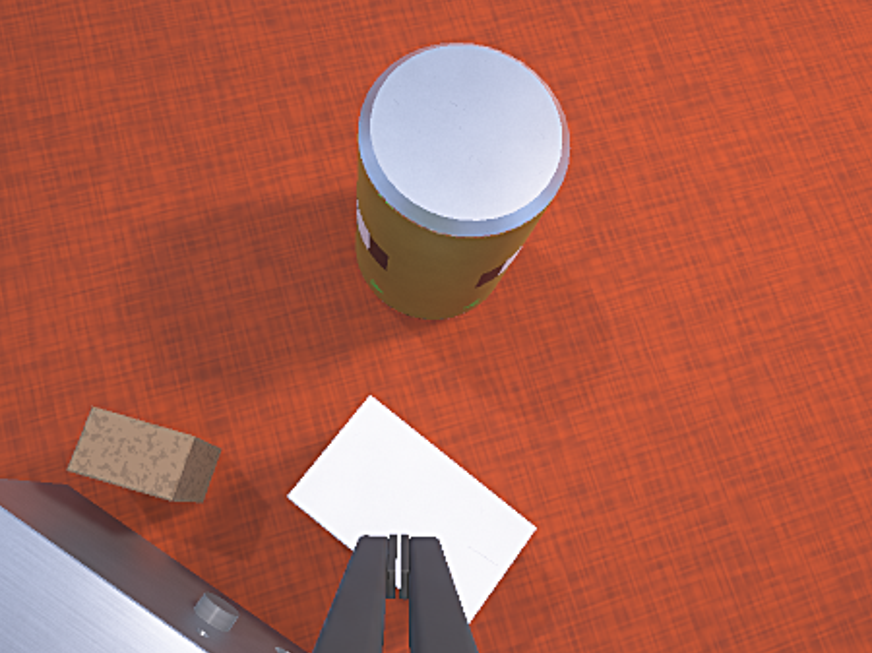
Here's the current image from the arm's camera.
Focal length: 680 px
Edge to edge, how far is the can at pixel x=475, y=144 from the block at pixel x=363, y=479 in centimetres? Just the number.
5.2
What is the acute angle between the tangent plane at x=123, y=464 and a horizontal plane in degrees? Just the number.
0
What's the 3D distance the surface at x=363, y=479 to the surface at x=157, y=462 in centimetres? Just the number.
7.6
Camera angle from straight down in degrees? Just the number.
17
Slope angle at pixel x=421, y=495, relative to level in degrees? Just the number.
0
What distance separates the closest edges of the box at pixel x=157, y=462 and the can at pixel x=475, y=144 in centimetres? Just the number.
10.0
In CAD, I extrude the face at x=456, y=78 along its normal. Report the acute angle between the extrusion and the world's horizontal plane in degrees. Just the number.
90
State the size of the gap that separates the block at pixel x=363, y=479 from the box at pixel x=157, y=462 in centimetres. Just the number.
4.1
